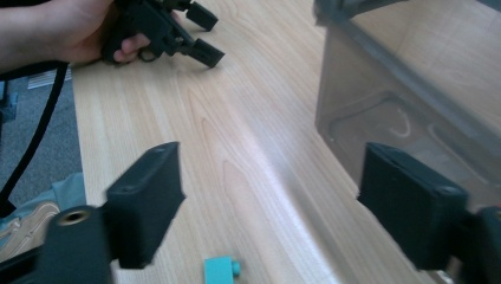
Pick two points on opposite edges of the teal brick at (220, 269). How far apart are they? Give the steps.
Physical size ≈ 2.6 cm
Edge pixels: (203, 269), (240, 269)
Size in pixels = 240 − 203 = 37 px
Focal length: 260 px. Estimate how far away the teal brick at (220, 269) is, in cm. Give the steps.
Distance from the camera = focal length × physical size / size in pixels = 260 × 2.6 / 37 = 18.3 cm
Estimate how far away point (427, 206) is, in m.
0.066
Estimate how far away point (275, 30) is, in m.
0.369
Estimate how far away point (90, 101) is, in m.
0.299
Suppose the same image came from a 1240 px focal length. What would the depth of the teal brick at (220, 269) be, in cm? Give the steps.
Distance from the camera = focal length × physical size / size in pixels = 1240 × 2.6 / 37 = 87.1 cm
